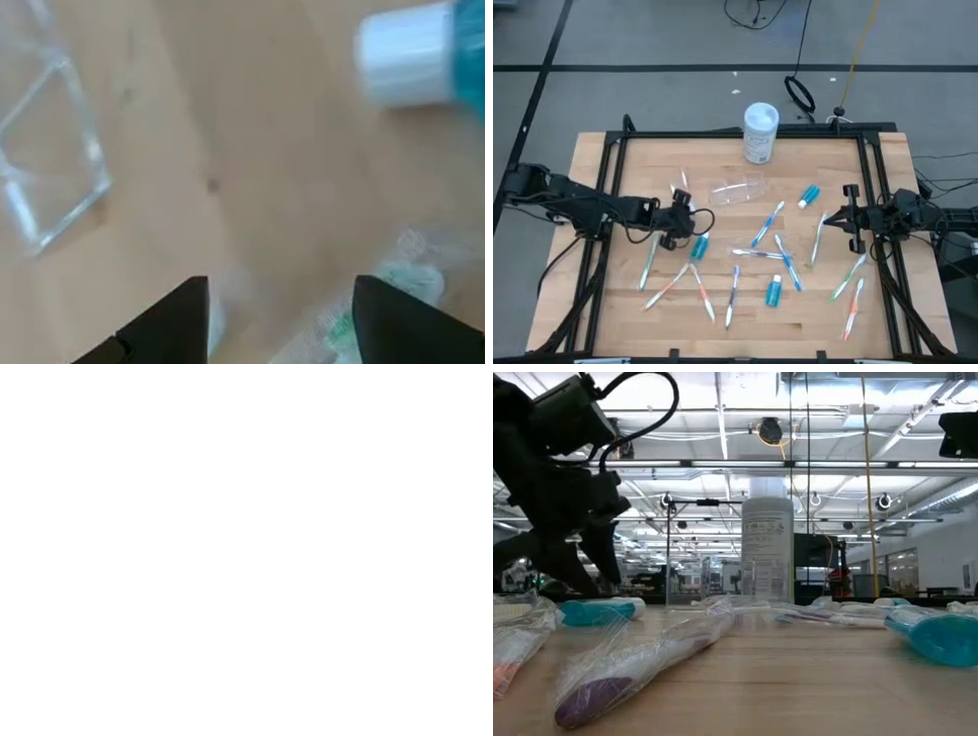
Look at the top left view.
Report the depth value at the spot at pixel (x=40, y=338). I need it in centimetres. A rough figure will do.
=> Roughly 19 centimetres from the viewpoint.
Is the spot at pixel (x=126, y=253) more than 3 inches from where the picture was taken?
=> yes
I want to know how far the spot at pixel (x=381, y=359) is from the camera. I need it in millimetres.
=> I'd say 89 millimetres.
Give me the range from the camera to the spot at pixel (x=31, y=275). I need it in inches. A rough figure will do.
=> That's 8 inches.
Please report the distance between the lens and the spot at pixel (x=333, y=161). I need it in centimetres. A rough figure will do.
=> It's roughly 14 centimetres from the lens.
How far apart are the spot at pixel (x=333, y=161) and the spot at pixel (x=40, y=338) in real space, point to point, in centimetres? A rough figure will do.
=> Somewhere around 14 centimetres.
